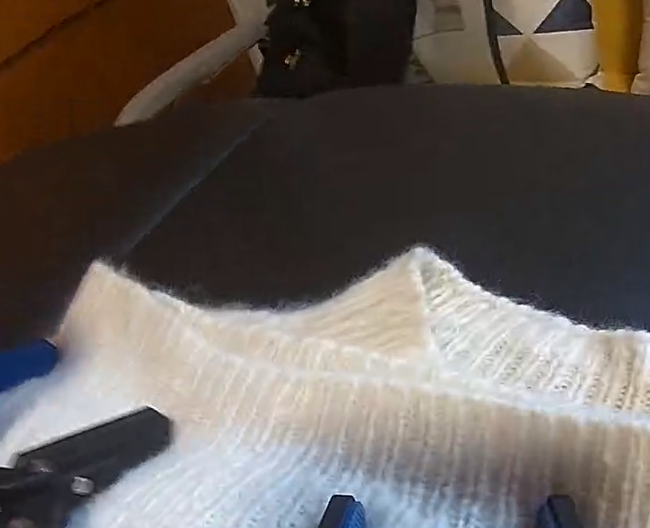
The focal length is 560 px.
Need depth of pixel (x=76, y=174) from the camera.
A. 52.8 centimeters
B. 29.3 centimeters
A
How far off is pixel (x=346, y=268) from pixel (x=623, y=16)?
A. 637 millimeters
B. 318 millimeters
A
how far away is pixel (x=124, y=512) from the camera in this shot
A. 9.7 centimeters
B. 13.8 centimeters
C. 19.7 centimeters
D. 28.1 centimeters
B
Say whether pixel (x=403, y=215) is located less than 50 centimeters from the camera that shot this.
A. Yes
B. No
A
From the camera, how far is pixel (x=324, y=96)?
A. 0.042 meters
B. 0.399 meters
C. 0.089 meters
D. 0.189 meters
B
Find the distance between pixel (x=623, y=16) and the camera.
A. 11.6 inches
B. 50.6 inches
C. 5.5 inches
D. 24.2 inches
D
